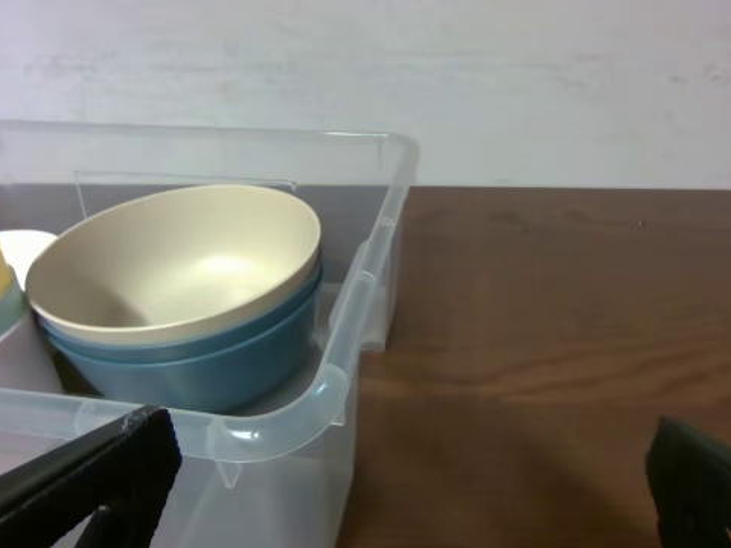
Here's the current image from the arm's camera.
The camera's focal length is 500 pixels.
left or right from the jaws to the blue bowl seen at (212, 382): left
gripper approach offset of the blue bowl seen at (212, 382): 14.1 centimetres
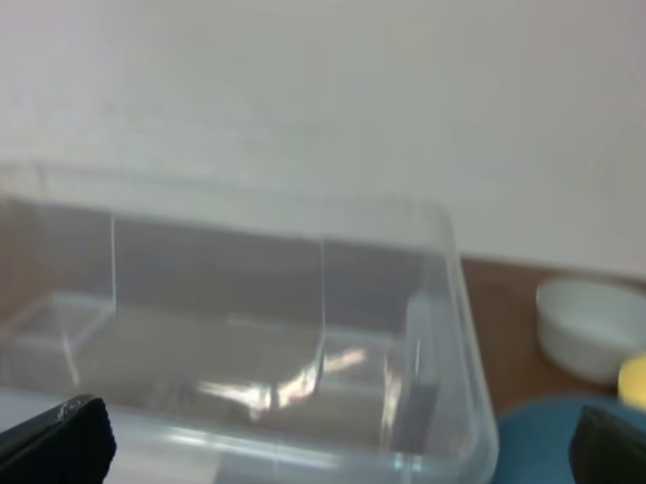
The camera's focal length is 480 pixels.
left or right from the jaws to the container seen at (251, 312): left
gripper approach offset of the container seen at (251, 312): 32.6 centimetres
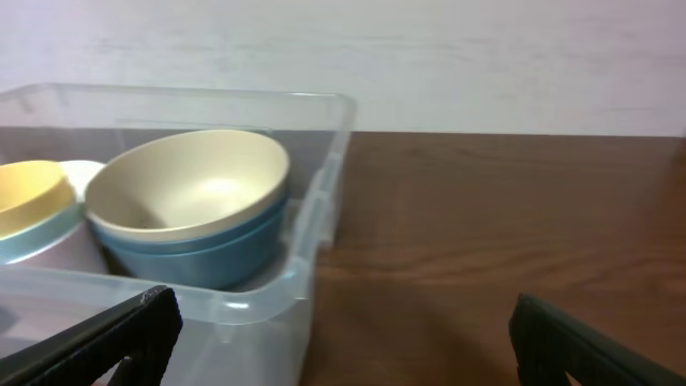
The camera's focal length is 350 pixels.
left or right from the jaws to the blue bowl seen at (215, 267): left
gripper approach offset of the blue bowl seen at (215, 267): 14.5 centimetres
